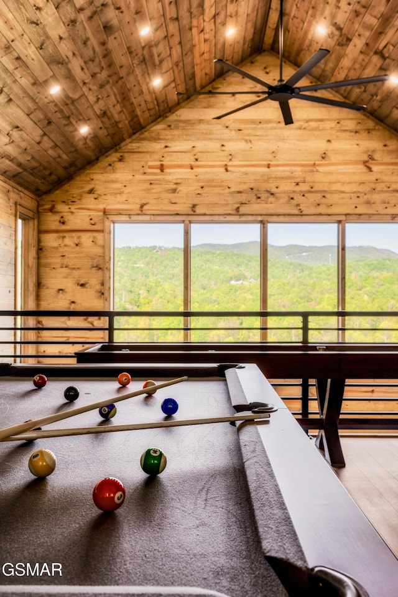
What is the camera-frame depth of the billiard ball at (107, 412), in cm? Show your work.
Opposite edges: (99, 414), (116, 409)
True size parallel to the image plane ≈ 6.2 cm
Size in pixels = sqrt((116 - 99)^2 + (414 - 409)^2) = 18 px
Focal length ≈ 410 px
Depth = focal length * true size / size in pixels = 410 * 6.2 / 18 = 141.2 cm
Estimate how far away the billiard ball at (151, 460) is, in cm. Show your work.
Opposite edges: (153, 447), (153, 476)
True size parallel to the image plane ≈ 6.4 cm
Size in pixels = 476 - 447 = 29 px
Depth = focal length * true size / size in pixels = 410 * 6.4 / 29 = 90.5 cm
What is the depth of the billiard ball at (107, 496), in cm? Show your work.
Opposite edges: (109, 477), (109, 512)
True size parallel to the image plane ≈ 6.4 cm
Size in pixels = 512 - 477 = 35 px
Depth = focal length * true size / size in pixels = 410 * 6.4 / 35 = 75.0 cm
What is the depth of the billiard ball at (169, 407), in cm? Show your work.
Opposite edges: (169, 397), (169, 417)
True size parallel to the image plane ≈ 6.7 cm
Size in pixels = 417 - 397 = 20 px
Depth = focal length * true size / size in pixels = 410 * 6.7 / 20 = 137.3 cm
